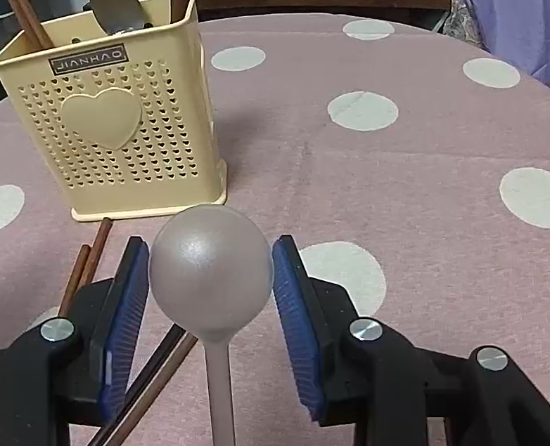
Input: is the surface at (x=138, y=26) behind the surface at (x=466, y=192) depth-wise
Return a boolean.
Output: false
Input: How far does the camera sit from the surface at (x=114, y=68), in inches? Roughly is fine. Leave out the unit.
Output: 9
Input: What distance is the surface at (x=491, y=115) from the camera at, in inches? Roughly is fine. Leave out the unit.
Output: 15
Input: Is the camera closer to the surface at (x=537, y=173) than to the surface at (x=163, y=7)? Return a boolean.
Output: false
